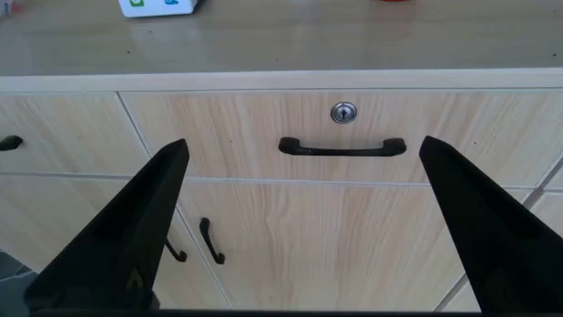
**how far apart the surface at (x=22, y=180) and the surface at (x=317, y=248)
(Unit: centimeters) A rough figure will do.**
It comes to 34 centimeters.

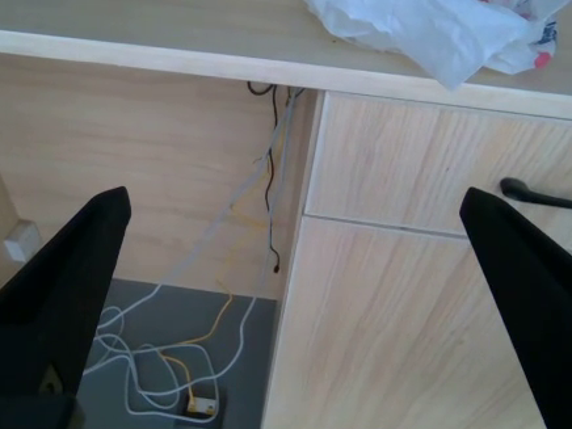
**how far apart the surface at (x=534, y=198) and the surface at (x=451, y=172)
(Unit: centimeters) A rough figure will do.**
It comes to 6 centimeters.

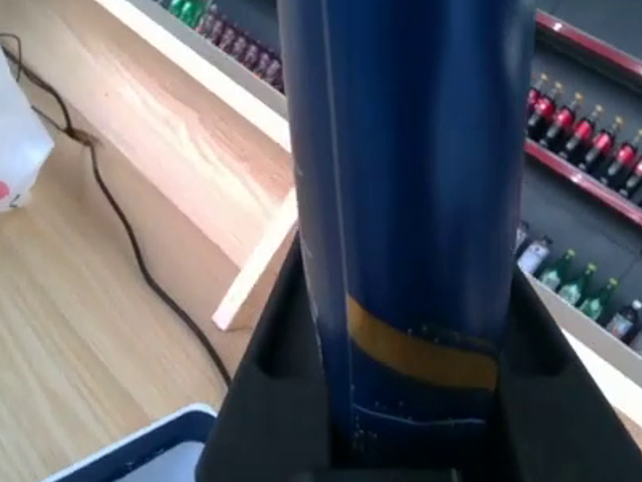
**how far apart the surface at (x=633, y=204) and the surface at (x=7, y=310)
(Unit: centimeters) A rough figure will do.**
It comes to 176 centimeters.

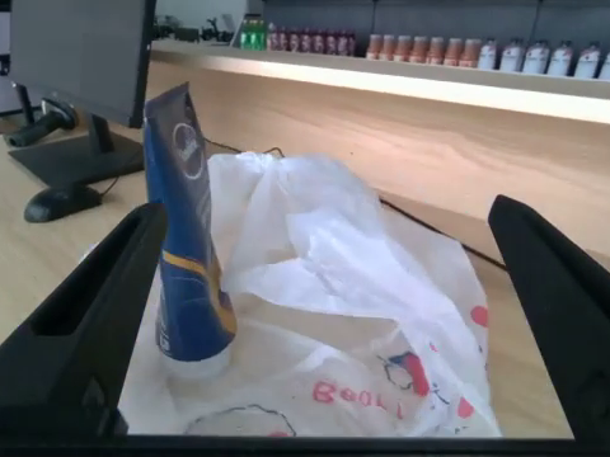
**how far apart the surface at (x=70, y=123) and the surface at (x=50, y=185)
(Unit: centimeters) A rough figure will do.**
It comes to 32 centimeters.

